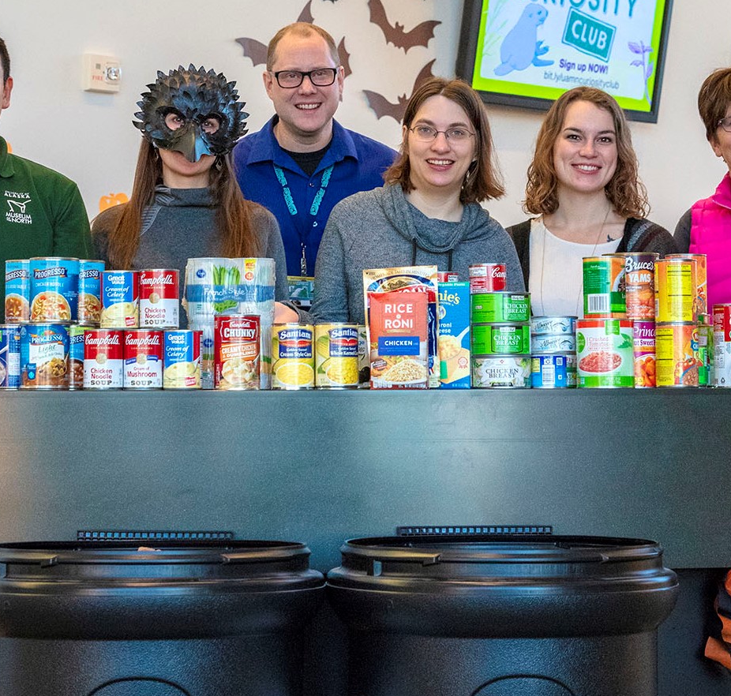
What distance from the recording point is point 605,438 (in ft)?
7.03

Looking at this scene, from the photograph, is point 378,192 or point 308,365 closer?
point 308,365

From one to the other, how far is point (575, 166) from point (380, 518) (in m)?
1.21

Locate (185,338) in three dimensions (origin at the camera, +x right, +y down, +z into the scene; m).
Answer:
(-0.30, -0.01, 2.15)

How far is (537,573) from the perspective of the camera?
1.71m

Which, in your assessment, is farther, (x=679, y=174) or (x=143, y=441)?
(x=679, y=174)

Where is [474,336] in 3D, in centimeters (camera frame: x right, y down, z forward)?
(19, -2, 224)

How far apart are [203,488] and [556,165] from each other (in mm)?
1335

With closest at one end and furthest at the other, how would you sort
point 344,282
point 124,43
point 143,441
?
point 143,441 < point 344,282 < point 124,43

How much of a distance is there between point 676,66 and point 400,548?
3.84 metres

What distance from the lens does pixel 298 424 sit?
6.91 ft

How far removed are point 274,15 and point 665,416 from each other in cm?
262

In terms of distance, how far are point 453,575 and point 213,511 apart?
52cm

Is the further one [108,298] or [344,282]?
[344,282]

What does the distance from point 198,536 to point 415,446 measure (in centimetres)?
38

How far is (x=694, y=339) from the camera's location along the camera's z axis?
223 centimetres

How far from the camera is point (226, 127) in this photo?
8.70 ft

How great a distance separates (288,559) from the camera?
1.81 meters

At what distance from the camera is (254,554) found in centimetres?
177

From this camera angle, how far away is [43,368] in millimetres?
2145

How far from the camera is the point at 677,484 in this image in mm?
2159

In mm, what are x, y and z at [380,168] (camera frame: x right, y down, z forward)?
(44, -511, 3697)

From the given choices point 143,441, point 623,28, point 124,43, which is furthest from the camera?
point 623,28
